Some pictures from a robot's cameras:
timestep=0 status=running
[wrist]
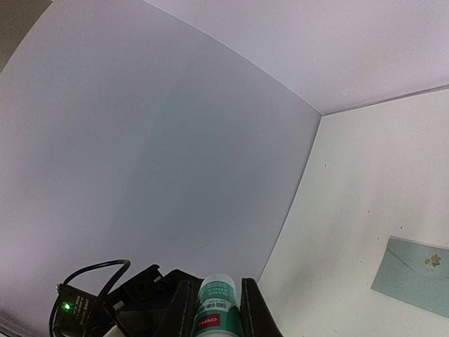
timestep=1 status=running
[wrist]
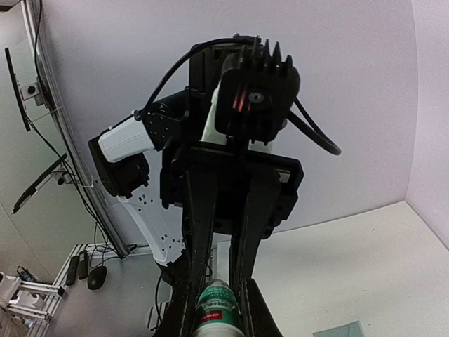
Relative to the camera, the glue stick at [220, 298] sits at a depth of 88 mm.
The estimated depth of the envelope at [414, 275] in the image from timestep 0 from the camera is 314 mm.
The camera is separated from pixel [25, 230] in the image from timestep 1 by 1279 mm.
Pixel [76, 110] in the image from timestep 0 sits 530 mm from the camera.
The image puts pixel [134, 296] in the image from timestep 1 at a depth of 622 mm.
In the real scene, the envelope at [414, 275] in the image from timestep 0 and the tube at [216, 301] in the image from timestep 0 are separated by 450 mm, point to point.
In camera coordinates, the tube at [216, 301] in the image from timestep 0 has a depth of 86 mm.
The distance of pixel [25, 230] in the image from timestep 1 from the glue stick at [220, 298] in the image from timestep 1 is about 1848 mm.
